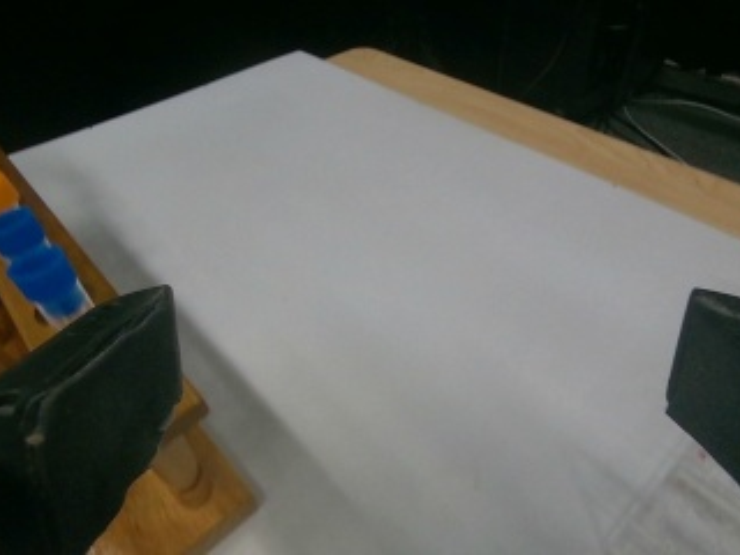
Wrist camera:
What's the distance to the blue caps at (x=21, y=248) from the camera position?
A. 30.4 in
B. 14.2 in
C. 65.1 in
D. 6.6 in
D
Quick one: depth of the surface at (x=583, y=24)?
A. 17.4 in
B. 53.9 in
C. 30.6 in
B
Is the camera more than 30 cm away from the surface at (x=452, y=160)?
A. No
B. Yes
B
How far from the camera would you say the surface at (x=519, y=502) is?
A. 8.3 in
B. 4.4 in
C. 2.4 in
A
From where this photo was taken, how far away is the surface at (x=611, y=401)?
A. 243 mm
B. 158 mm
A
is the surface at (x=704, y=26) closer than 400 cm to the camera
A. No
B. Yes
B
